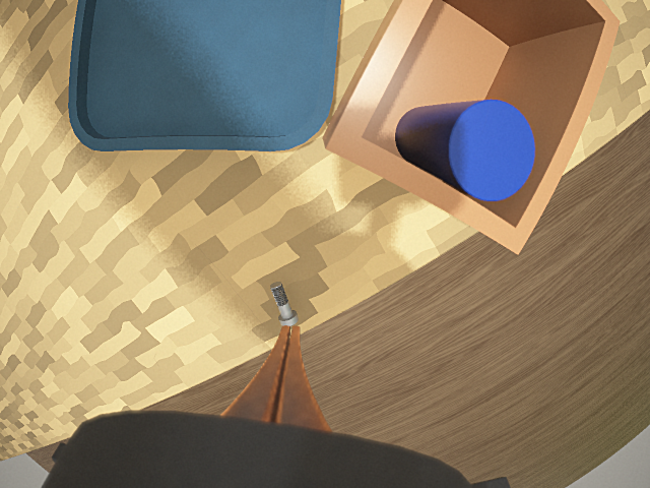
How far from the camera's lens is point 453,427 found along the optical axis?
1.555 metres

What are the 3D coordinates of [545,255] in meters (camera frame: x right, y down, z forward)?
(0.946, 0.050, 1.177)

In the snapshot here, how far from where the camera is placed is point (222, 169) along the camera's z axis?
17.7 centimetres

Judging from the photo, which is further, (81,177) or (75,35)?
(81,177)

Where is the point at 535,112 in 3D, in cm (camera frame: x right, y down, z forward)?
(8.9, -5.6, 11.1)

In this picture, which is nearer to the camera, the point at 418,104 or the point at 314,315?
the point at 418,104

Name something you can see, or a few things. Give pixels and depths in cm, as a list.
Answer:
- cylinder (469,145): 9.6 cm
- bolt (283,305): 19.8 cm
- bin (478,63): 15.3 cm

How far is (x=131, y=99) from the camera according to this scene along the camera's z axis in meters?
0.156

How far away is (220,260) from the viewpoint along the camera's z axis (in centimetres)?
19.7

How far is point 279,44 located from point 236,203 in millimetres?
94

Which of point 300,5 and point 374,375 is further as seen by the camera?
point 374,375

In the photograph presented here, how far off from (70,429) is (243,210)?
0.388 metres

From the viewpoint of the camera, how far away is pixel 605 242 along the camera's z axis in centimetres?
116.3

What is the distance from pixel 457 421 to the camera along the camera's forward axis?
153.5 cm

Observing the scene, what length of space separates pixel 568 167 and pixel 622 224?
160.4 centimetres

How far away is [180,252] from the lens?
19.4cm

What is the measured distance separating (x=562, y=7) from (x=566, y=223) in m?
1.394

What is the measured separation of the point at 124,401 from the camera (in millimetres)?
249
